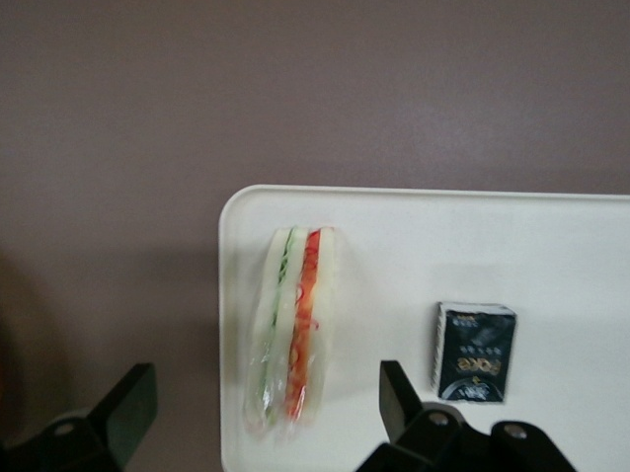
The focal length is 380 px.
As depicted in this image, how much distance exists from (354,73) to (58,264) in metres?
0.295

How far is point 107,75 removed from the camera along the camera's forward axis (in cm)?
31.0

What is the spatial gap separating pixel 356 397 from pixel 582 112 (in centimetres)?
29.0

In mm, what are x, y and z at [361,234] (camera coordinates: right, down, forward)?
(38, -1, 310)

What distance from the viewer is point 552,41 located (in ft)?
0.943

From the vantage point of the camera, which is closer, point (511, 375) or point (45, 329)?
point (511, 375)

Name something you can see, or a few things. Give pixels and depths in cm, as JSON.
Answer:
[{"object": "tray", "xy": [394, 245], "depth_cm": 31.0}, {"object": "box", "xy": [474, 352], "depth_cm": 29.1}, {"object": "sandwich", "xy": [291, 329], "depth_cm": 25.6}]

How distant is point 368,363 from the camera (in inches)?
12.68

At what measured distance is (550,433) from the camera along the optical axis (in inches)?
12.54

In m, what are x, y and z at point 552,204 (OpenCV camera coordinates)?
(0.187, -0.024, 0.299)

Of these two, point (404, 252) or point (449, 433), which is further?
point (404, 252)

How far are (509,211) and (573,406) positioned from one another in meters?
0.174

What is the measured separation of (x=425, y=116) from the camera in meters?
0.298

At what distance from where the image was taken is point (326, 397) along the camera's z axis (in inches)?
12.91

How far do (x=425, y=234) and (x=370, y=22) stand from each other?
0.170 meters

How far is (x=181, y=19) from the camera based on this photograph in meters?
0.302

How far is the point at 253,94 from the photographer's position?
304 mm

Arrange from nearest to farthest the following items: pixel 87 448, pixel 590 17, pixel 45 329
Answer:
pixel 87 448, pixel 590 17, pixel 45 329
